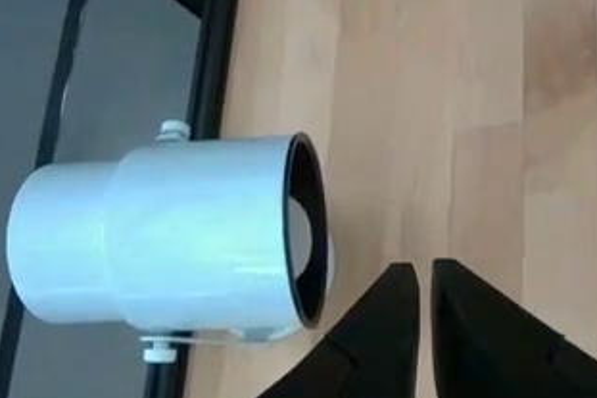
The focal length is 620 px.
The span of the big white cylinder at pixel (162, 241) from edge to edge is 0.099 metres.
